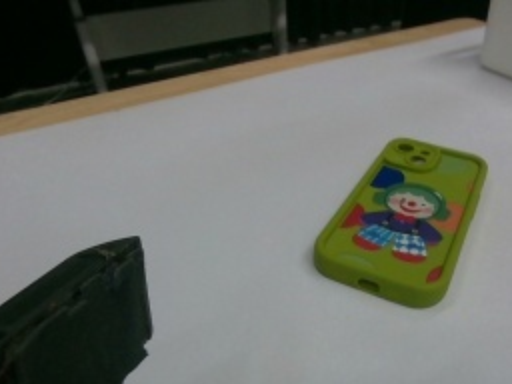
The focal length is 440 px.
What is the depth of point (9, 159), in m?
0.325
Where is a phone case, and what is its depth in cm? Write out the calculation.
Pixel: (395, 235)
Endpoints: (349, 198), (462, 238)
Span in the image = √((462 - 349)² + (238 - 198)²) = 120 px
Actual span ≈ 7.2 cm
Depth = focal length × actual span / span in the image = 440 × 7.2 / 120 = 26.4 cm
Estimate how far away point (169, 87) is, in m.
0.477
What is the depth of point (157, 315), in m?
0.217
